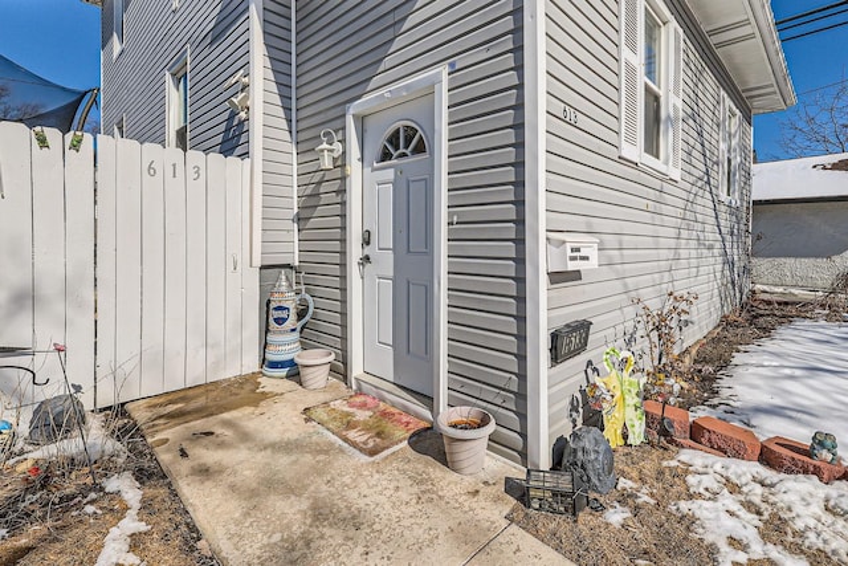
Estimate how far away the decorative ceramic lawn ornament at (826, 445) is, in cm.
218.8
